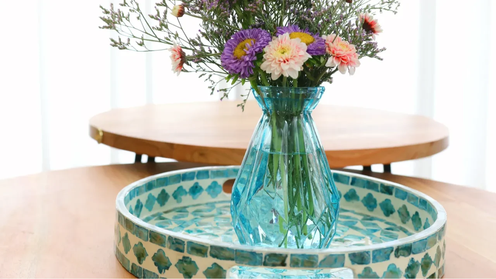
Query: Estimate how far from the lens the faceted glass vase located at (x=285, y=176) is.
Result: Around 0.866 meters.
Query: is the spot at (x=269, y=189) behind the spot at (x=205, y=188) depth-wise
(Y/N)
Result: N
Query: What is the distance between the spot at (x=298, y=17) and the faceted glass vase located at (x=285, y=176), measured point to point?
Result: My estimate is 0.182 meters.
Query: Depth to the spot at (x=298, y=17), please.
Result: Roughly 0.858 meters from the viewpoint.
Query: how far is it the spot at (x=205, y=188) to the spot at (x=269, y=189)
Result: I'd say 0.302 meters.
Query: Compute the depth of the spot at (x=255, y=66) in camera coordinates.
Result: Estimated at 0.810 meters.
